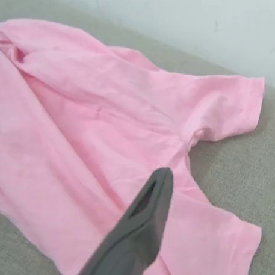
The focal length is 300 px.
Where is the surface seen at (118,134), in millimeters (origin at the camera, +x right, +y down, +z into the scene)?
(-16, -3, 274)

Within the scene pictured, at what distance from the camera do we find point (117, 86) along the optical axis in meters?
0.28

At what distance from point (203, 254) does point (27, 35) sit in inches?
10.95

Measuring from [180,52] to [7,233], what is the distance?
0.970 feet

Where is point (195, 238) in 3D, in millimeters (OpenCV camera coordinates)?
(39, 71, 205)

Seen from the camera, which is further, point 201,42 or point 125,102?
point 201,42

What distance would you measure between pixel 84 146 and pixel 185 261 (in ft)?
0.43

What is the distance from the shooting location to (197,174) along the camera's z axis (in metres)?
0.26

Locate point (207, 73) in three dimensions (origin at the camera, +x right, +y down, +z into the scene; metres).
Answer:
(0.089, -0.084, 0.380)

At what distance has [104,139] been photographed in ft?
0.90

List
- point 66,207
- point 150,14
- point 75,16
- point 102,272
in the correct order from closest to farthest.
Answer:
point 102,272
point 66,207
point 75,16
point 150,14

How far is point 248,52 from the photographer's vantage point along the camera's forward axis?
49.7 centimetres

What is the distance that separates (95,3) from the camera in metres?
0.67

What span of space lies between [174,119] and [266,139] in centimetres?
10.1

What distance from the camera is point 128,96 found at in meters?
0.28

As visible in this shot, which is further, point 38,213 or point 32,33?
point 32,33

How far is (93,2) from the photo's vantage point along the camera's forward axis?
2.198 ft

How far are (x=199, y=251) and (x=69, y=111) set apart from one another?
0.17 metres

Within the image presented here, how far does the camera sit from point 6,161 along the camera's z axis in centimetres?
25.2

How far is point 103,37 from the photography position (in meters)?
0.43

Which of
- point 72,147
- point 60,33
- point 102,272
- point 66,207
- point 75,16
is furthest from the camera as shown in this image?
point 75,16

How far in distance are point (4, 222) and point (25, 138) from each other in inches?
2.50

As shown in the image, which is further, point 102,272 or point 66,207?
point 66,207
